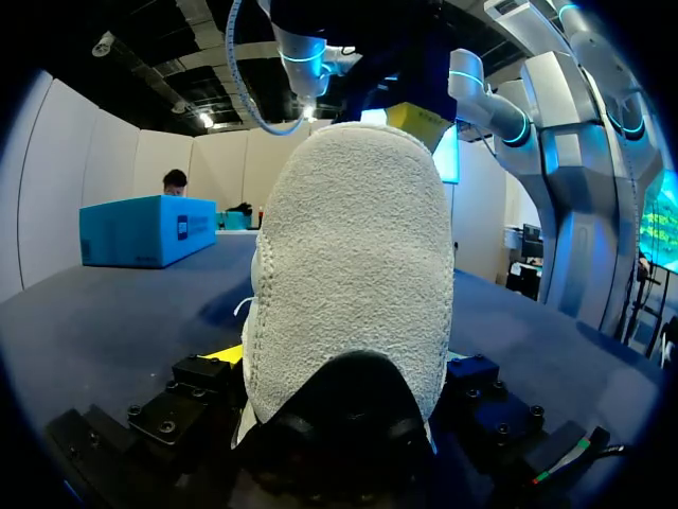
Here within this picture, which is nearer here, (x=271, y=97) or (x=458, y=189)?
(x=458, y=189)

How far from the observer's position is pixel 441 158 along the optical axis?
56.62 inches

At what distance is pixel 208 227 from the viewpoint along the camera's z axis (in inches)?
23.61

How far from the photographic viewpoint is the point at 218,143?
219.7cm

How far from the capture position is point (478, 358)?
72mm

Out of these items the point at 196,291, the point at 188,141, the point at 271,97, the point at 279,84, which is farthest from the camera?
the point at 271,97

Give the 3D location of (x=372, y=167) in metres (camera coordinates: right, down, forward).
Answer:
(0.010, -0.027, 0.060)

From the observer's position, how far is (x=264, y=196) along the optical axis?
7.551 feet

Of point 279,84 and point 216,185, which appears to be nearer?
point 216,185

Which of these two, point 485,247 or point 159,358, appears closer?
point 159,358

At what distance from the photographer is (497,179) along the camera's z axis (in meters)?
2.17

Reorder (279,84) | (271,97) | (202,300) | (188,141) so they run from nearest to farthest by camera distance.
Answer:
1. (202,300)
2. (188,141)
3. (279,84)
4. (271,97)

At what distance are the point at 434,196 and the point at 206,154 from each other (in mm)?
3007

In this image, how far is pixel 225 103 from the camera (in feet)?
12.16

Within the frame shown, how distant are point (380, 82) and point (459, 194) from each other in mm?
2552

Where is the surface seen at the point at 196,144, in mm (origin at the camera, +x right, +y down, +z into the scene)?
(-1806, -1479, 2184)

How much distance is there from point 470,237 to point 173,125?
6411mm

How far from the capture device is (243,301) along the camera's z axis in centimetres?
23.7

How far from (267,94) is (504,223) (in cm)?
510.5

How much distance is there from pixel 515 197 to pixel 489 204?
493 mm

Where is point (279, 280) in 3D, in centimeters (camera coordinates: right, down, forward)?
(-1.6, 0.6, 6.0)

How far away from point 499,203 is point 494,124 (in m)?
2.51

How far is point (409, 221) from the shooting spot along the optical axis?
6.1 centimetres
